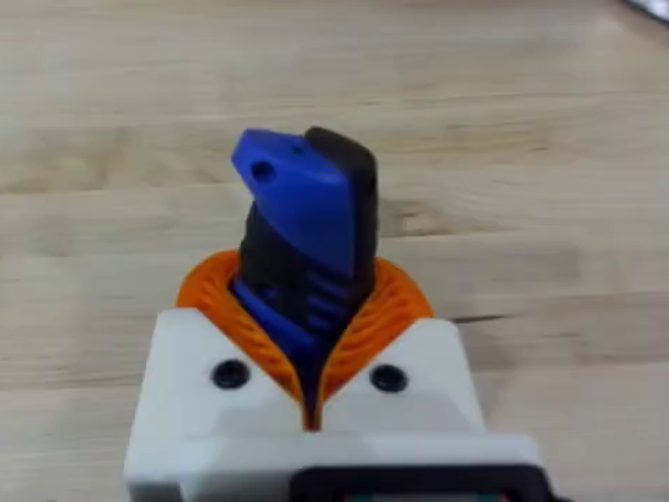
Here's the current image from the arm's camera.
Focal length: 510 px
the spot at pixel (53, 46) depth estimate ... 15.0 inches.
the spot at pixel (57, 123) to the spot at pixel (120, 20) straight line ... 3.7 inches.
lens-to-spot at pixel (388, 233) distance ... 14.8 inches.
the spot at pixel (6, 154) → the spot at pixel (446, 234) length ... 13.2 inches.
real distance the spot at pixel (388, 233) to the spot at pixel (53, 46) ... 11.7 inches.
